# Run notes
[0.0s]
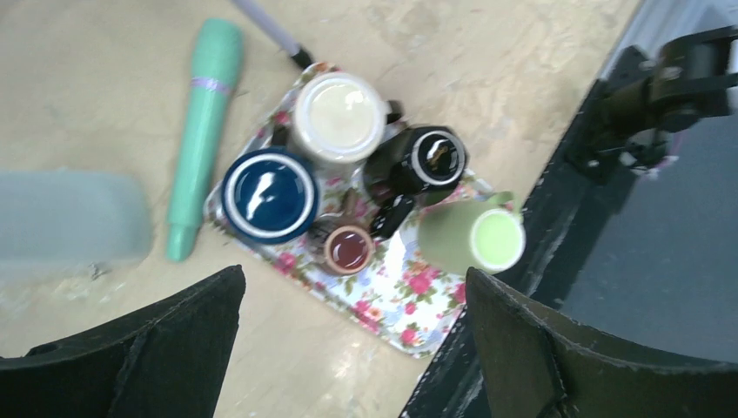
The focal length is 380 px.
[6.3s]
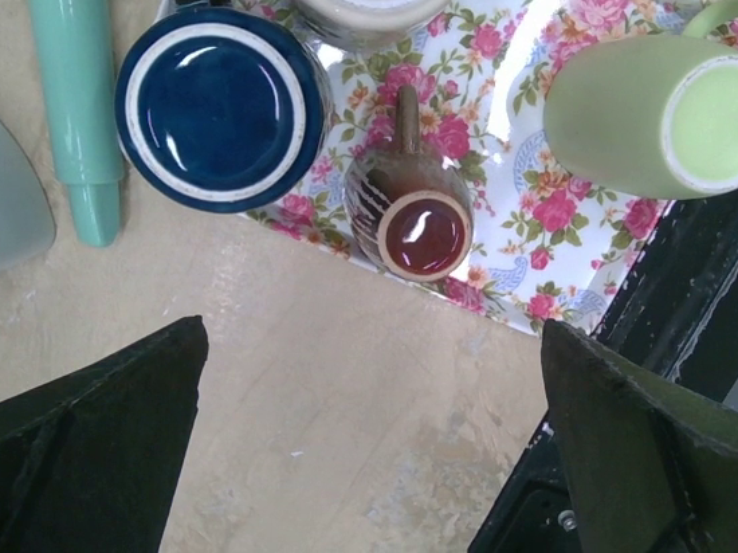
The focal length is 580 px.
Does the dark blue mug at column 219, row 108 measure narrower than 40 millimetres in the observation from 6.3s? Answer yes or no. no
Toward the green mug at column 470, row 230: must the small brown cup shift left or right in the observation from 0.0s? right
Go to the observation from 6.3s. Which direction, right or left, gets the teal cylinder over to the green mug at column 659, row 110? right
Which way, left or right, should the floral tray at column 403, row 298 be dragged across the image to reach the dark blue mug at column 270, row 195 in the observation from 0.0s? left
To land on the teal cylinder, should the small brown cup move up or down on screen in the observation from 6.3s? up
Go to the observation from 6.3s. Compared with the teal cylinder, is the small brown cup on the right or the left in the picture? right
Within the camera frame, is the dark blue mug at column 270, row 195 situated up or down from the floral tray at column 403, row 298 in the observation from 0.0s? up
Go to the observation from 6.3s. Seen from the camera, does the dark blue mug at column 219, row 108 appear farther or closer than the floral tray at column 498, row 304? closer
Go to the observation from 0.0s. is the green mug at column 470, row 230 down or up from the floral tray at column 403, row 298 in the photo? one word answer up
